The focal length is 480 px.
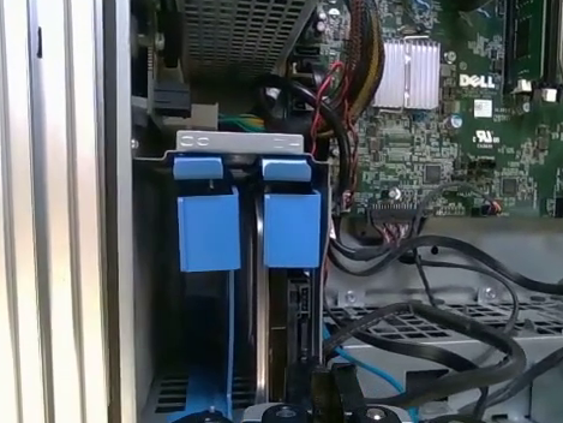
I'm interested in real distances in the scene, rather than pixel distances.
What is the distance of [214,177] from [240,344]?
8.4cm

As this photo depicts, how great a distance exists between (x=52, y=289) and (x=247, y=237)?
0.189 m

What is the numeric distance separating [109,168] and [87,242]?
177 mm

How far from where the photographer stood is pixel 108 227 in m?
0.148

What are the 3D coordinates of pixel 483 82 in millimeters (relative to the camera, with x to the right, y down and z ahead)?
(136, -87, 324)

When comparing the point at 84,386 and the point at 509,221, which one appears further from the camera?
the point at 509,221

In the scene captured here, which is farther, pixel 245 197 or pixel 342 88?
pixel 342 88

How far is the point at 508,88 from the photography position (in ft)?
1.056

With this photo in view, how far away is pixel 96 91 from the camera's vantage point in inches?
12.12

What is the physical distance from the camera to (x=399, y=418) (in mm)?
105

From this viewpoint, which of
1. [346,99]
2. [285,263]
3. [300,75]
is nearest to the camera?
[285,263]

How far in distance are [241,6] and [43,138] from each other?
0.182m

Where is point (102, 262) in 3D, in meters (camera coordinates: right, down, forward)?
(-0.117, 0.033, 0.308)

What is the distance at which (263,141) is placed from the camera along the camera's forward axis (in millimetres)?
166

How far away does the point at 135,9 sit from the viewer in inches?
6.18

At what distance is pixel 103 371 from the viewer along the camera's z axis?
306 millimetres

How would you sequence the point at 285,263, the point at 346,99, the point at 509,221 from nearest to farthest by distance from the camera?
the point at 285,263 < the point at 346,99 < the point at 509,221

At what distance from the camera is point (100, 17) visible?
30.8 centimetres

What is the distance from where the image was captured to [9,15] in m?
0.297

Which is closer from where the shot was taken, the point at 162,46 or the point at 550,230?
the point at 162,46

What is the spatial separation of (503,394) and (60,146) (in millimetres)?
294

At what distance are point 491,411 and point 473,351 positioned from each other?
36mm

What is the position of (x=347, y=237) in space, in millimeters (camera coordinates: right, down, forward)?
(44, 17, 316)
